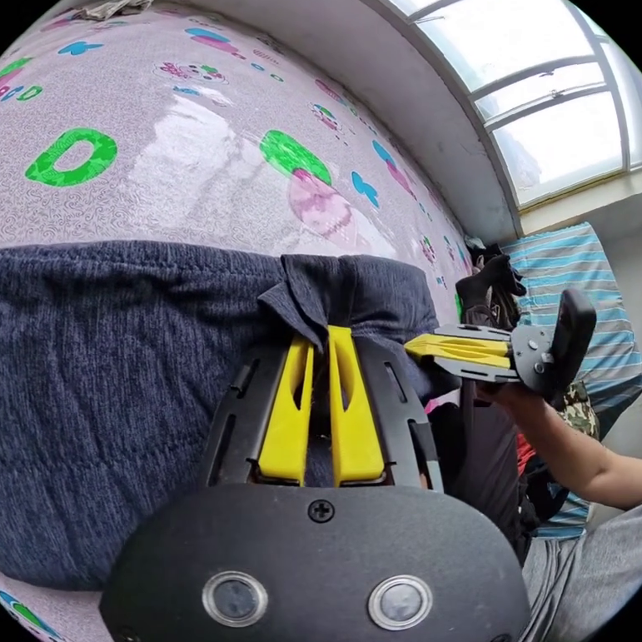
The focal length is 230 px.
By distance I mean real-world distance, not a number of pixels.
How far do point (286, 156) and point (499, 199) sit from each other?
162.7cm

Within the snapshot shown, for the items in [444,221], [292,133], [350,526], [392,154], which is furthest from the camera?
[444,221]

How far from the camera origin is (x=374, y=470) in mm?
60

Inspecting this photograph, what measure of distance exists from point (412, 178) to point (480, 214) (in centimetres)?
89.0

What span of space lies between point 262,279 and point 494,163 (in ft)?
5.33

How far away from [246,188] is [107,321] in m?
0.21

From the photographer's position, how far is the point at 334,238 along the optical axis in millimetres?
320

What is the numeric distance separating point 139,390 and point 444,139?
154.1 centimetres

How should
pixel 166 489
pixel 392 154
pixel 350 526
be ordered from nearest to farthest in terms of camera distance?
pixel 350 526
pixel 166 489
pixel 392 154

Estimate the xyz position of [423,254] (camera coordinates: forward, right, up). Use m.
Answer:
(0.588, 0.275, 0.181)

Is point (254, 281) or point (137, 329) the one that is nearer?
point (137, 329)

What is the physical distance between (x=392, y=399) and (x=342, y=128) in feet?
2.35

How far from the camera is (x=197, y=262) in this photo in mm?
129

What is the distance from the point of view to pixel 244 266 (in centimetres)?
15.2

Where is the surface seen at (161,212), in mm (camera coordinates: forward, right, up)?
(164, -138, 96)

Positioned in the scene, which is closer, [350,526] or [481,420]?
[350,526]

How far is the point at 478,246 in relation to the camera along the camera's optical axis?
133.5cm

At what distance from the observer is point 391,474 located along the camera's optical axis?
5.8cm

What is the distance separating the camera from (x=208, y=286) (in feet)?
0.43

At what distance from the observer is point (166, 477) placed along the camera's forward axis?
0.282ft

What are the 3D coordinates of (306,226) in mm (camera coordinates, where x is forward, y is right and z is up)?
(286, -19, 120)

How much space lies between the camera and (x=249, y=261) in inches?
6.21

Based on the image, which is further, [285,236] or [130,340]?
[285,236]
